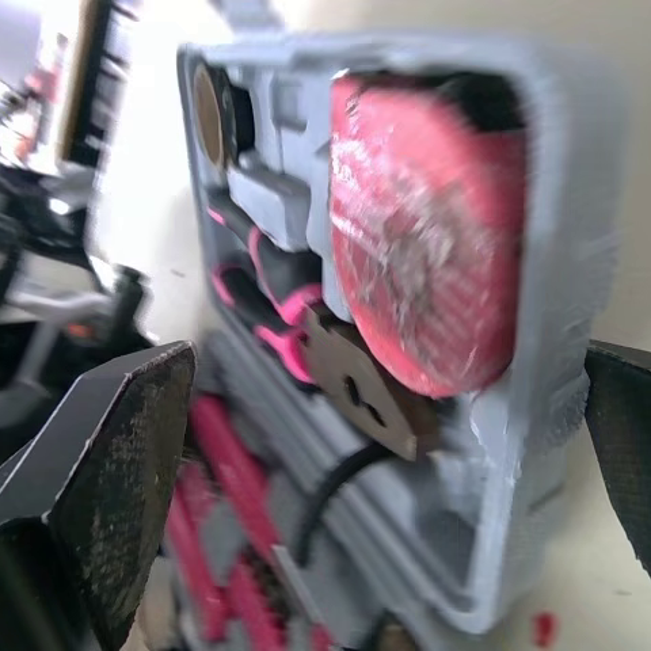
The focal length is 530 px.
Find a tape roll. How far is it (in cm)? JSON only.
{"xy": [210, 117], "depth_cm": 18.9}
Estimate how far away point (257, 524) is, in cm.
21.3
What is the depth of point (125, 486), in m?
0.067
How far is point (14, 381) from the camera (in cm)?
23.7
